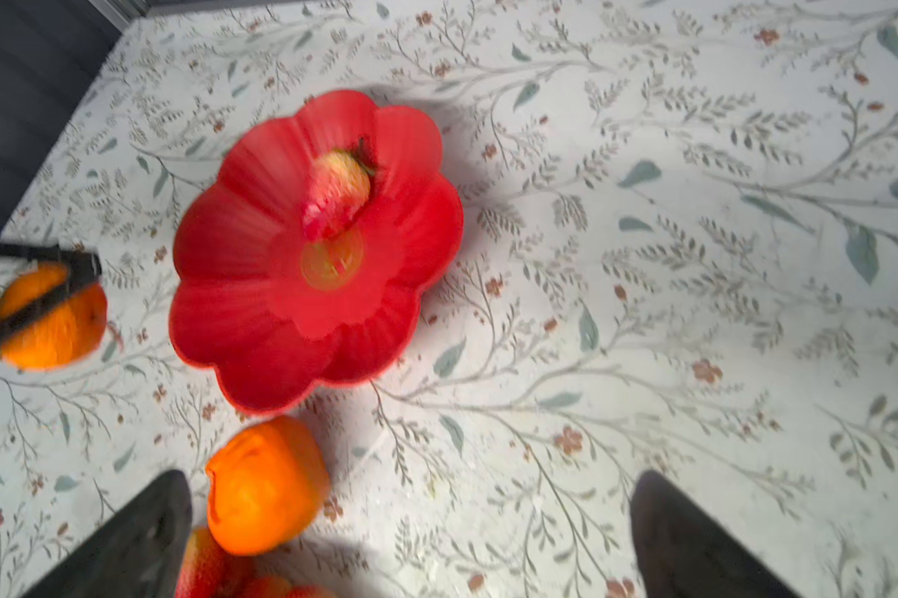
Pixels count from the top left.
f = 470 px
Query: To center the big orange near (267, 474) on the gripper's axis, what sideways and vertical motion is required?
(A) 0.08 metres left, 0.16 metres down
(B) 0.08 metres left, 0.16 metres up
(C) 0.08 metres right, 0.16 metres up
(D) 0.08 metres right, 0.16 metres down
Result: A
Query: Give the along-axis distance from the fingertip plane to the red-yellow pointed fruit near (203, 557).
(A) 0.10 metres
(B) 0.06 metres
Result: A
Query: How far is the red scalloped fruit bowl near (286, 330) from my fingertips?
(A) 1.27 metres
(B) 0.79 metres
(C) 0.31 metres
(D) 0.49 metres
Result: C
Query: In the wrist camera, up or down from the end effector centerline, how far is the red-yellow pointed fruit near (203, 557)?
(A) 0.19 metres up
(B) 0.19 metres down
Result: B
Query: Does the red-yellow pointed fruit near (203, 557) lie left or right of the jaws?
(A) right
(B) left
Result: B
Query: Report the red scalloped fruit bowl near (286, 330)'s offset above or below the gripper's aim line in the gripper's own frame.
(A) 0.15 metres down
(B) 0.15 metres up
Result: A
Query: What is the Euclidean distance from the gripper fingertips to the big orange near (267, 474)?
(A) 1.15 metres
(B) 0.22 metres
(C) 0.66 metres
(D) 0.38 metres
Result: B
